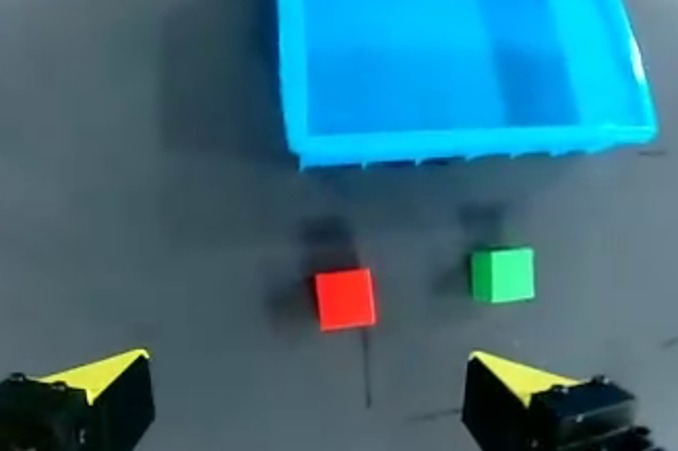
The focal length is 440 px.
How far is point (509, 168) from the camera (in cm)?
26.7
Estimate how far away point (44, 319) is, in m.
0.239
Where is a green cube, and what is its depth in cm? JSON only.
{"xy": [501, 272], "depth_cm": 22.9}
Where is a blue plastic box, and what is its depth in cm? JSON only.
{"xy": [455, 25], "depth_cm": 27.7}
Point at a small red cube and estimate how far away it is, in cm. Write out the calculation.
Pixel: (344, 294)
Edge pixels: (341, 273), (349, 328)
Span in the image = sqrt((349 - 341)**2 + (328 - 273)**2) = 56 px
True span ~ 3.0 cm
Depth = focal length * true span / span in the image = 440 * 3.0 / 56 = 23.6 cm
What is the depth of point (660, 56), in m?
0.288
